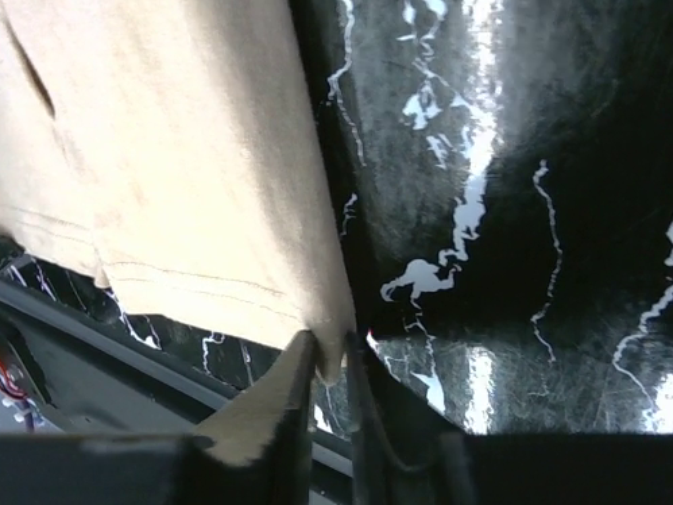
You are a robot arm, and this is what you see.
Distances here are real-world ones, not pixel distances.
The spot at pixel (376, 288) lies at a distance from the spot at pixel (331, 380) of about 1.2 inches.
The distance between the lens and the spot at pixel (559, 265) is 4.2 inches.
The distance from the camera to the spot at pixel (331, 380) is 5.9 inches.
The spot at pixel (351, 151) lies at roughly 4.9 inches from the camera.
Between the spot at pixel (293, 358) and the spot at pixel (351, 151), the distance is 2.0 inches.
Along the camera's viewing axis, the spot at pixel (231, 116) is 4.8 inches out.
The actual distance between the spot at pixel (8, 311) and the spot at pixel (231, 116) is close to 13.0 inches.
The camera depth at the spot at pixel (293, 358) is 4.8 inches.
